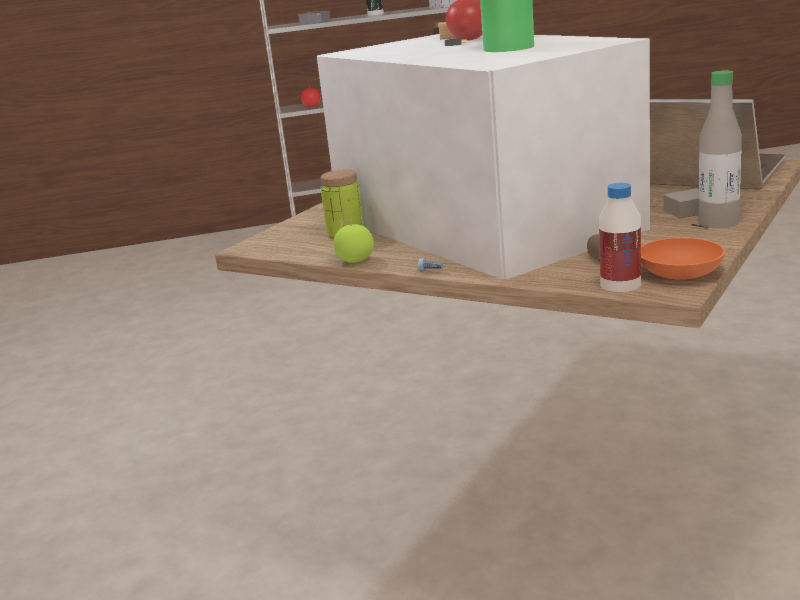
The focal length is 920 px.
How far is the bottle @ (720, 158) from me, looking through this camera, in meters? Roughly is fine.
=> 1.4
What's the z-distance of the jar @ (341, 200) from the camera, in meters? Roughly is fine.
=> 1.5
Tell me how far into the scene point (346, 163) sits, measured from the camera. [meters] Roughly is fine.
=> 1.6
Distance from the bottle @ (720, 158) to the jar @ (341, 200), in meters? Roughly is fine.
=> 0.6
